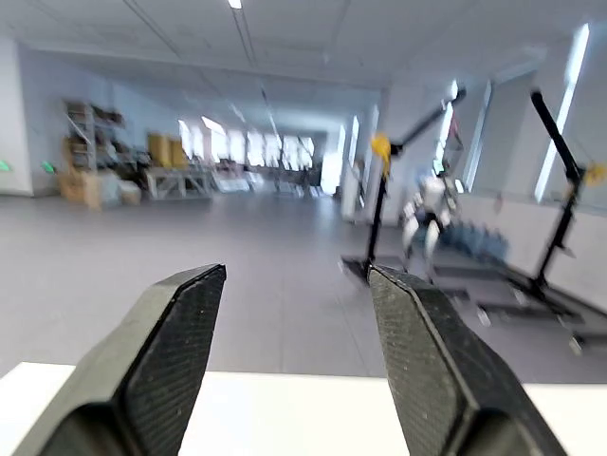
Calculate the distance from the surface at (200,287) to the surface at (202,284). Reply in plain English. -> The distance is about 1 millimeter.
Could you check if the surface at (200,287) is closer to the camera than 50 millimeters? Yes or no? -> No
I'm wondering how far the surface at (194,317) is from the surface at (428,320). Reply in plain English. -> That's roughly 57 millimeters.
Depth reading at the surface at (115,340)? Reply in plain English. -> I'd say 56 millimeters.
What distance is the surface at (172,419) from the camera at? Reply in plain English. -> The surface at (172,419) sits about 63 millimeters away.
